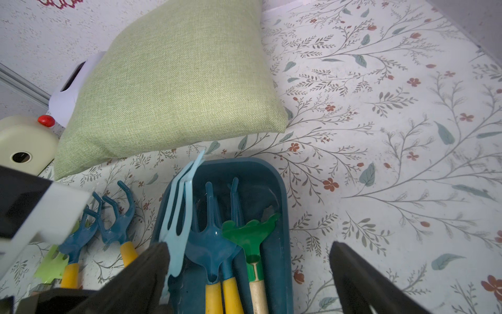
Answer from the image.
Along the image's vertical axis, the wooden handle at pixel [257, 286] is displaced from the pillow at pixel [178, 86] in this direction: down.
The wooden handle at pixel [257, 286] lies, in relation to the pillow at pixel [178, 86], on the right side of it in the image.
